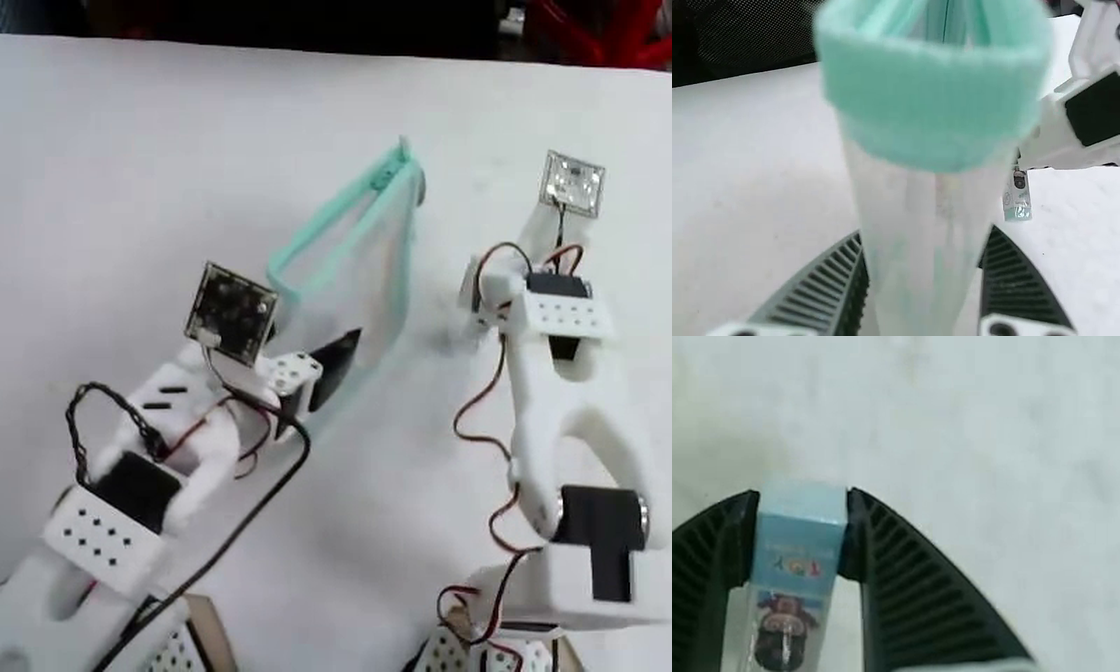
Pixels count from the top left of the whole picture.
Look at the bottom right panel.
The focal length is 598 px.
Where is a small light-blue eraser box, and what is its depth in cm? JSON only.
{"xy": [792, 575], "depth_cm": 12.8}
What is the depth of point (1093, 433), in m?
0.17
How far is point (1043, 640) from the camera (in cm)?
16.7
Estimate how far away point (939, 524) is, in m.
0.17
